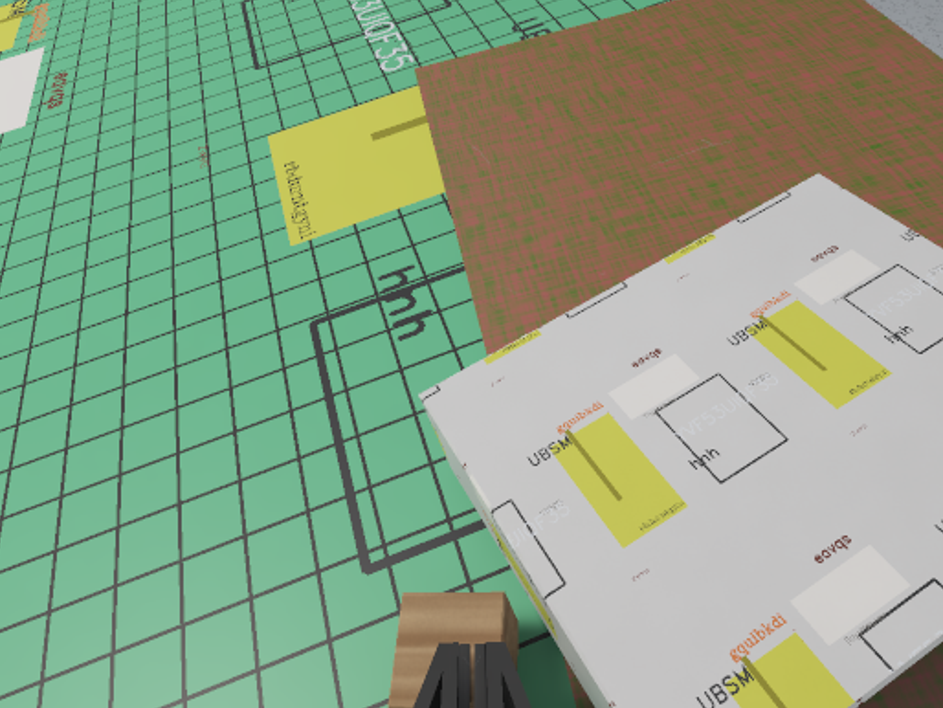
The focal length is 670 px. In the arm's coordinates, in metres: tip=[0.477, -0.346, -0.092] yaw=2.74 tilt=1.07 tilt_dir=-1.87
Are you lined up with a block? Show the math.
Block: at (444, 624)
Spot straight below the gripper: (478, 661)
Error right in the picture ≈ -0.008 m
Error up in the picture ≈ 0.009 m
Picture right, in the arm's axes = (cos(yaw), sin(yaw)) = (cos(2.74), sin(2.74)) = (-0.920, 0.391)
Picture up, in the arm's axes = (-sin(yaw), cos(yaw)) = (-0.391, -0.920)
Move = error right · picture right + error up · picture up = -0.008 · (-0.920, 0.391) + 0.009 · (-0.391, -0.920) = (0.004, -0.011) m
Target = tip + move = (0.477, -0.346) + (0.004, -0.011) = (0.481, -0.357) m
Distance to move = √(0.004² + (-0.011)²) = 0.012 m
Lined up (within 0.02 m)? 0.012 < 0.02, so yes
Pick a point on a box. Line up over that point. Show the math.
Box: at (769, 474)
Spot straight below the gripper: (478, 661)
Error right in the picture ≈ 0.067 m
Error up in the picture ≈ 0.029 m
Picture right, in the arm's axes = (cos(yaw), sin(yaw)) = (cos(2.74), sin(2.74)) = (-0.920, 0.391)
Picture up, in the arm's axes = (-sin(yaw), cos(yaw)) = (-0.391, -0.920)
Move = error right · picture right + error up · picture up = 0.067 · (-0.920, 0.391) + 0.029 · (-0.391, -0.920) = (-0.073, 0.000) m
Target = tip + move = (0.477, -0.346) + (-0.073, 0.000) = (0.404, -0.346) m
Distance to move = √((-0.073)² + 0.000²) = 0.073 m
Already lined up (within 0.02 m)? 0.073 ≥ 0.02, so no
